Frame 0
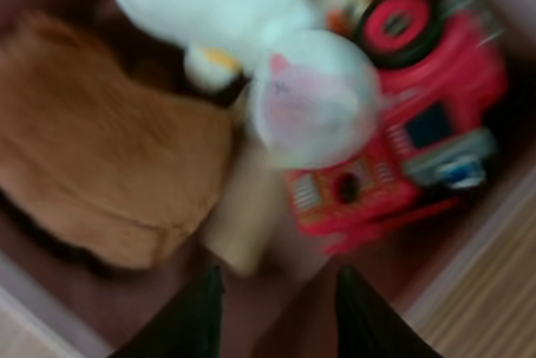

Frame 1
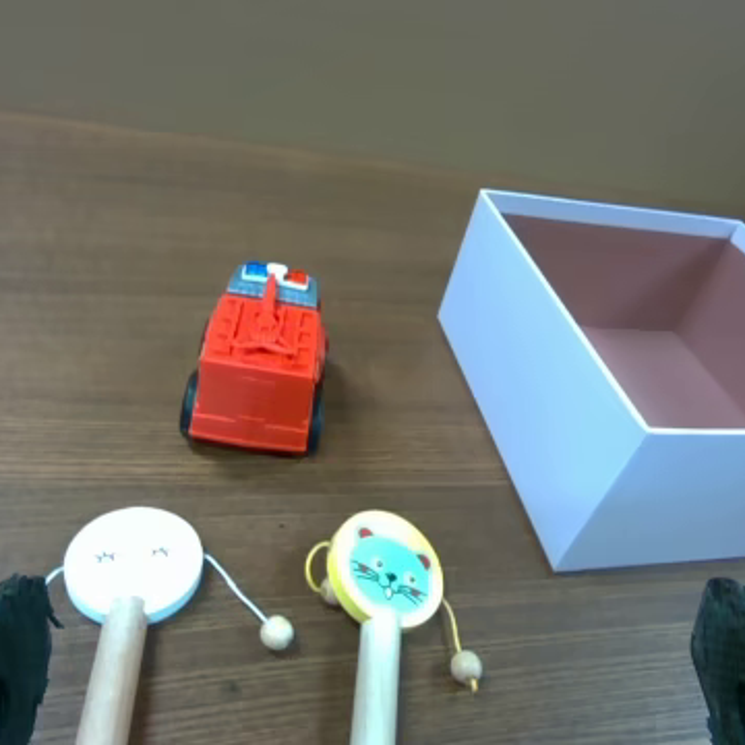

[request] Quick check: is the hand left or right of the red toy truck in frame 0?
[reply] left
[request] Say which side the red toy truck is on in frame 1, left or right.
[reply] left
